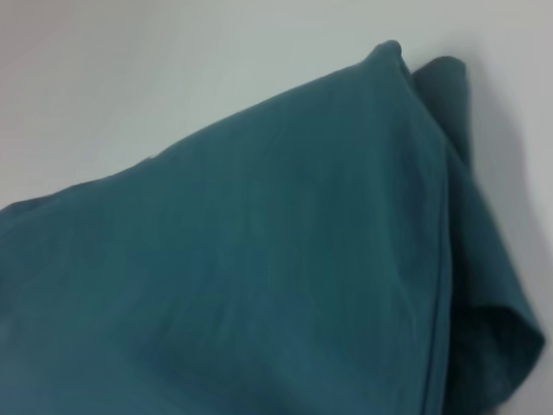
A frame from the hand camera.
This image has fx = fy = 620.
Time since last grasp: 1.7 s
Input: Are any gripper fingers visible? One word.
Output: No
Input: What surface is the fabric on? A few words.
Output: A plain, whitish surface
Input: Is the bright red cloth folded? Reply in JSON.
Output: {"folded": true, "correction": "The cloth is teal, not bright red."}
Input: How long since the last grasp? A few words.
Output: 1.7 seconds
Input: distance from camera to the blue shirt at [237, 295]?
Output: 11.8 in
